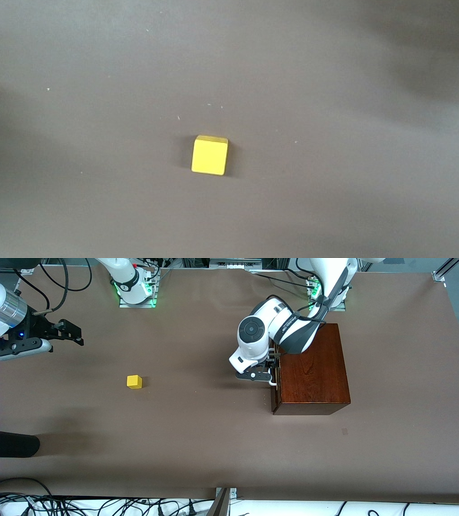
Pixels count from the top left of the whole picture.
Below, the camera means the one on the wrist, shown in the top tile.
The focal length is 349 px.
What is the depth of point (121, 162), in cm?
58.6
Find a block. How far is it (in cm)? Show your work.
Pixel: (208, 156)
Opposite edges: (192, 153), (227, 157)
Apparent size = √((227 − 192)² + (157 − 153)²) = 35 px
True size ≈ 5.3 cm
Depth = focal length × true size / apparent size = 349 × 5.3 / 35 = 52.8 cm
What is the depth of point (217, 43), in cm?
53.8
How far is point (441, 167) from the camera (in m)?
0.556
